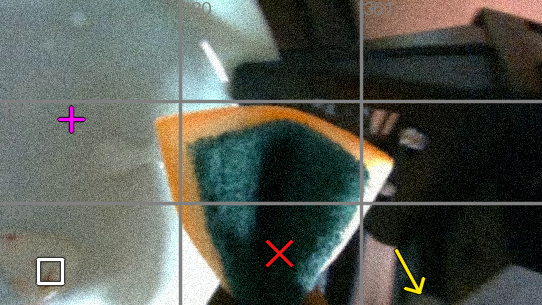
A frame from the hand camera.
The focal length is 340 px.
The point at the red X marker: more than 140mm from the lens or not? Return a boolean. False
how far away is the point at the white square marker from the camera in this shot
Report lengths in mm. About 84mm
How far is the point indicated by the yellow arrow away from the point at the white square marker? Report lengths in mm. About 97mm
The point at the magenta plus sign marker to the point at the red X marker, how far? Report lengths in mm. About 61mm
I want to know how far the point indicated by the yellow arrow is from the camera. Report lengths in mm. About 92mm
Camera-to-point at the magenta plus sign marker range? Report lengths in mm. About 83mm
